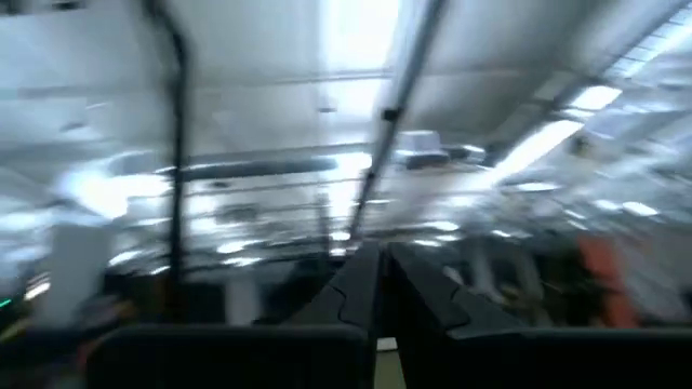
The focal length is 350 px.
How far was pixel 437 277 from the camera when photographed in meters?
0.079

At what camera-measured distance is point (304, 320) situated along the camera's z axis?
2.36 inches

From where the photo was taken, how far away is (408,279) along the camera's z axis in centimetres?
8.0

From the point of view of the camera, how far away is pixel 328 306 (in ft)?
0.215

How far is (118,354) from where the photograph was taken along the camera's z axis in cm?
3.4

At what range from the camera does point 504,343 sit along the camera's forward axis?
4.5 cm

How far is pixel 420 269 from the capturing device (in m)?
0.084

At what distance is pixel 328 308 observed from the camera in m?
0.065
